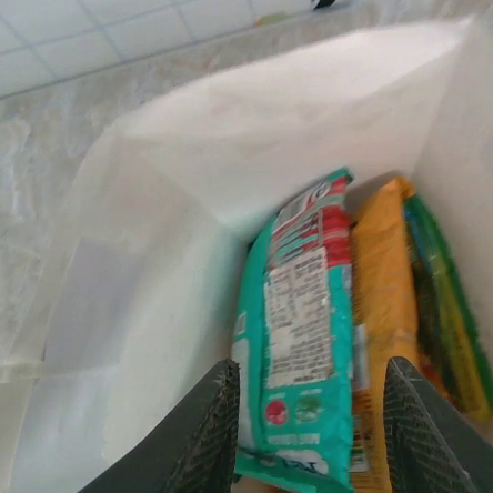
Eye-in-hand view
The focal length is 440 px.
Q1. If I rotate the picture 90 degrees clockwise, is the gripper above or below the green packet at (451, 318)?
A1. Above

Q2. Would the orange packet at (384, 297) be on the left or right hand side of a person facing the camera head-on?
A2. Left

